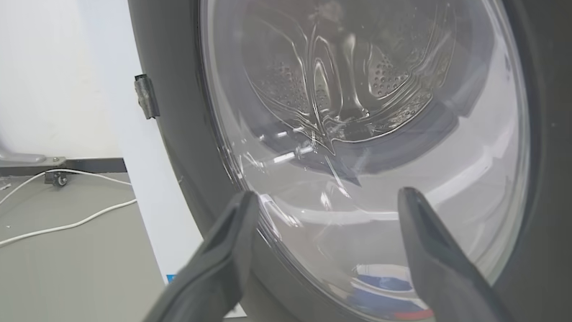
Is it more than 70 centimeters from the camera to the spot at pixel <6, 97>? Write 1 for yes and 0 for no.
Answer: 1
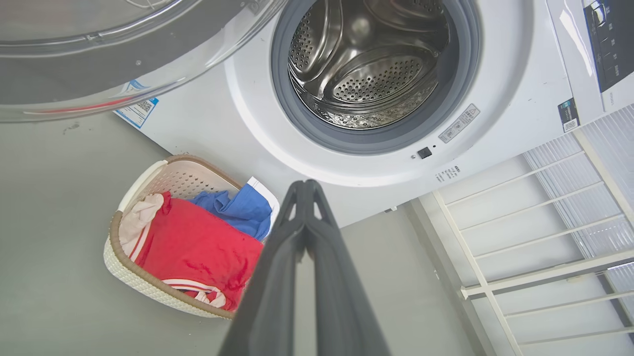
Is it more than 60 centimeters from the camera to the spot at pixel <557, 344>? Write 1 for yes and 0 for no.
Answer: 1
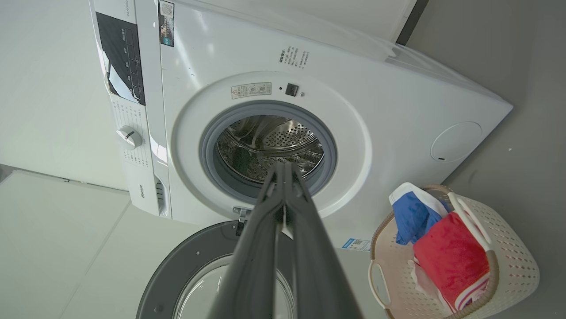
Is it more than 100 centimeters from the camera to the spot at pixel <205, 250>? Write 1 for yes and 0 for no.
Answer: 0
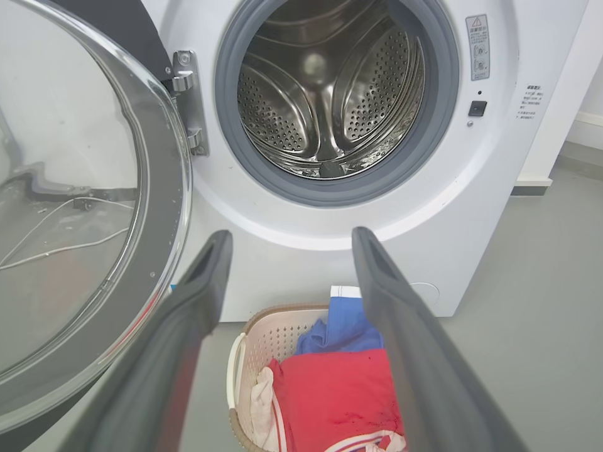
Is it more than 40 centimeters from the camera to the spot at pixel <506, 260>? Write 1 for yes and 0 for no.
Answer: 1
